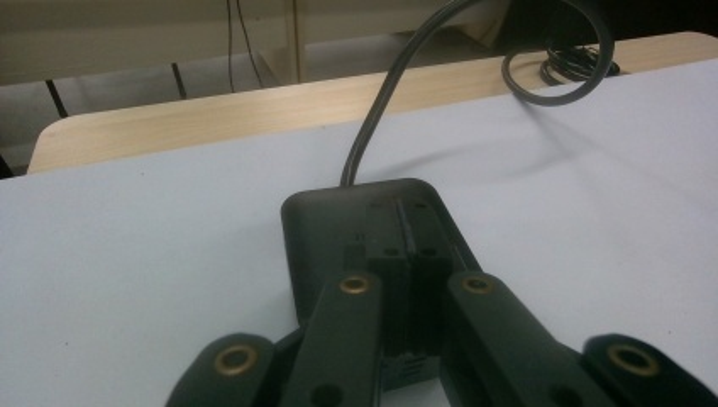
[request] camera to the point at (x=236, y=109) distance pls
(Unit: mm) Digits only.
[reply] 315
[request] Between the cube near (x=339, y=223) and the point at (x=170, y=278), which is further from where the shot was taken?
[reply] point at (x=170, y=278)
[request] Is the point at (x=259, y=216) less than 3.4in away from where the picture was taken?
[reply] No.
